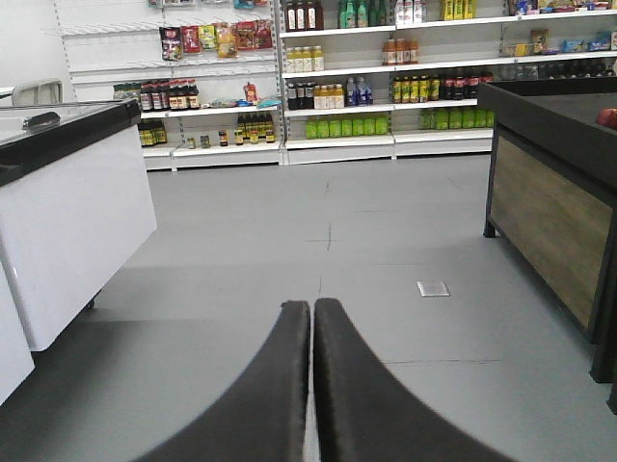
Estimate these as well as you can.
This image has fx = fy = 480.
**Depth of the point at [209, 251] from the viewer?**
2472 millimetres.

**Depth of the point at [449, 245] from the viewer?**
2340 millimetres.

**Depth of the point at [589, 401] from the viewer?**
1348 millimetres.

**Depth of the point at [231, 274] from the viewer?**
2216 millimetres.

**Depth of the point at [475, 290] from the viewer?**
1947 millimetres.

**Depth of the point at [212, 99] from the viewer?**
4211 millimetres.

